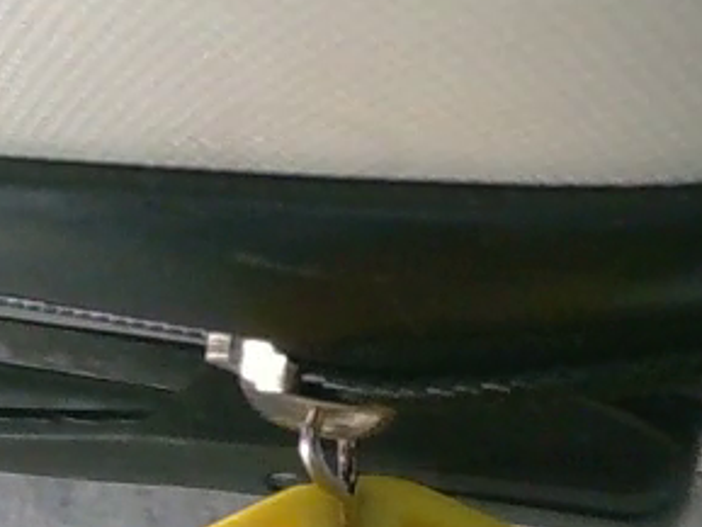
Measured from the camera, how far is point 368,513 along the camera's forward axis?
0.085 m

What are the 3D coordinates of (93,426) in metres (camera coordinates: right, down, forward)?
(-0.026, 0.016, 0.098)

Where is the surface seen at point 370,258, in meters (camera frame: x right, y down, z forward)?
(0.001, 0.000, 0.070)

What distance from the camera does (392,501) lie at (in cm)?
8.9

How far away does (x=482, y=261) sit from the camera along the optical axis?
6.9cm

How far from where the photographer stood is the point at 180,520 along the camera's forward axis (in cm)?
18.1

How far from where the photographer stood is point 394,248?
0.070 metres

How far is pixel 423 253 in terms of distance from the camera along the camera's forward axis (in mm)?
70

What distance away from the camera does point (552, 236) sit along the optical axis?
0.222 feet

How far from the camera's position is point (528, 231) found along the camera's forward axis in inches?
2.67

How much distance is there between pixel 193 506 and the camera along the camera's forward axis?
181mm
